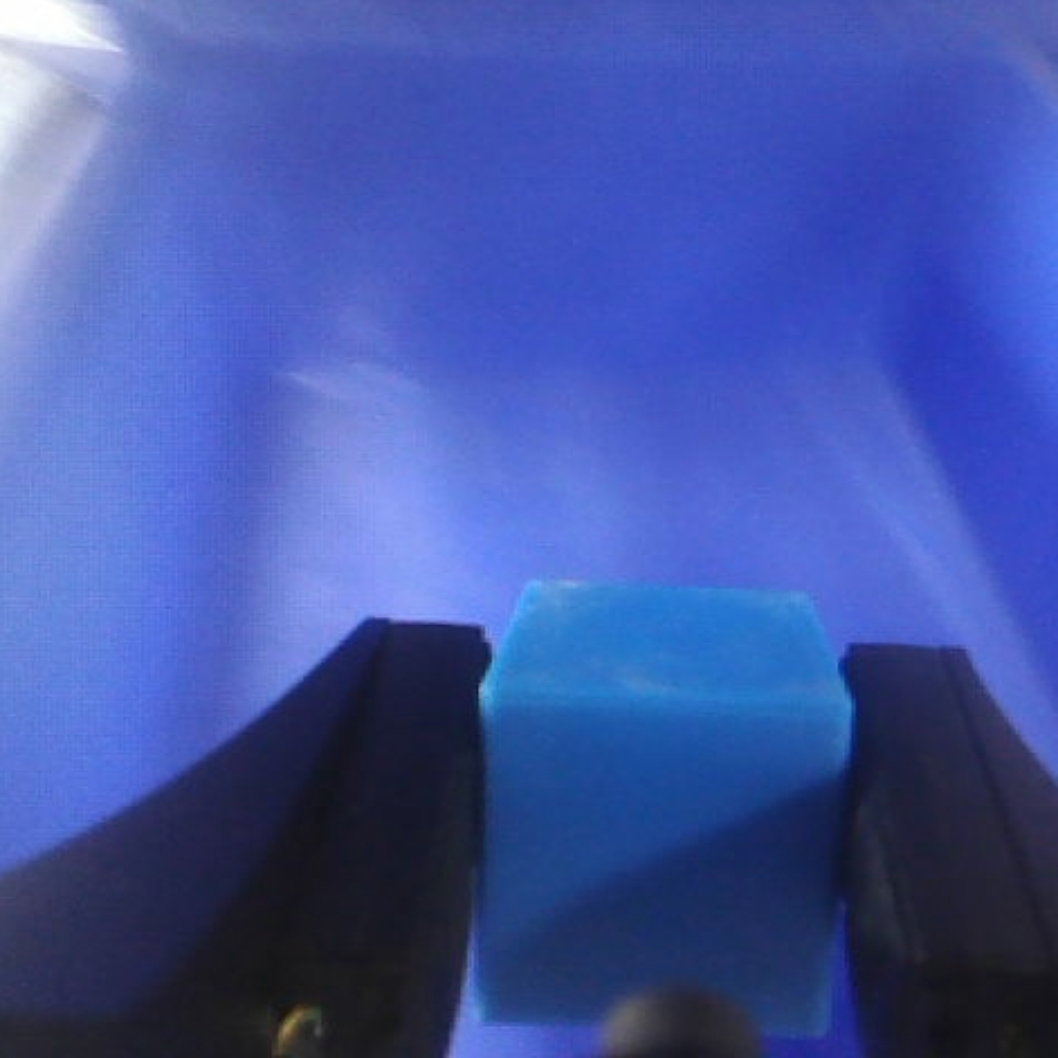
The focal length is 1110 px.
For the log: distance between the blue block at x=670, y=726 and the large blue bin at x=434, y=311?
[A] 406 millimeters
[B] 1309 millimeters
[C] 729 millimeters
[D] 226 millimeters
[A]
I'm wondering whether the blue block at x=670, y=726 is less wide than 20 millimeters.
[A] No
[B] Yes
[A]
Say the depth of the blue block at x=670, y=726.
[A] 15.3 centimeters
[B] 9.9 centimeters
[B]
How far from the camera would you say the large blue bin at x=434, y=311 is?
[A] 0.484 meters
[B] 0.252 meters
[A]
